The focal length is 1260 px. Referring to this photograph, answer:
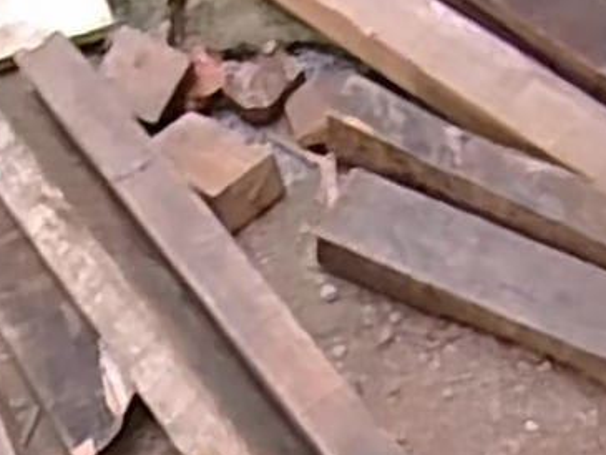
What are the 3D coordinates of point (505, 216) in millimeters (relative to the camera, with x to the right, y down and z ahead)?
(135, -8, 842)

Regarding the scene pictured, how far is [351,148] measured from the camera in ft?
2.887

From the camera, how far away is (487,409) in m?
0.819

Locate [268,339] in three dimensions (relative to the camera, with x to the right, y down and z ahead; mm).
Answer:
(-21, 67, 769)

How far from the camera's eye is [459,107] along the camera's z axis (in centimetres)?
90.1

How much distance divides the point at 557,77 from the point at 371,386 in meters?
0.260

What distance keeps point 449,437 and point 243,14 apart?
384mm

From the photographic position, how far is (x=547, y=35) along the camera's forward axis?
0.909m

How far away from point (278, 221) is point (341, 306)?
0.082 meters

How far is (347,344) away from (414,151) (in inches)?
5.40

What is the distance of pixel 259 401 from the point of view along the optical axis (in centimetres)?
78.3

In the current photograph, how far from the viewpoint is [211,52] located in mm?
968

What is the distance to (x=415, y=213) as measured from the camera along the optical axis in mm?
830

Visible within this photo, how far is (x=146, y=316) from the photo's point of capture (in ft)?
2.540

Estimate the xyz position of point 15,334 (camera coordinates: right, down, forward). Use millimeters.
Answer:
(-184, 68, 810)

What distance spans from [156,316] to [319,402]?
0.113 meters

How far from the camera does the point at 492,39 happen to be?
0.900m
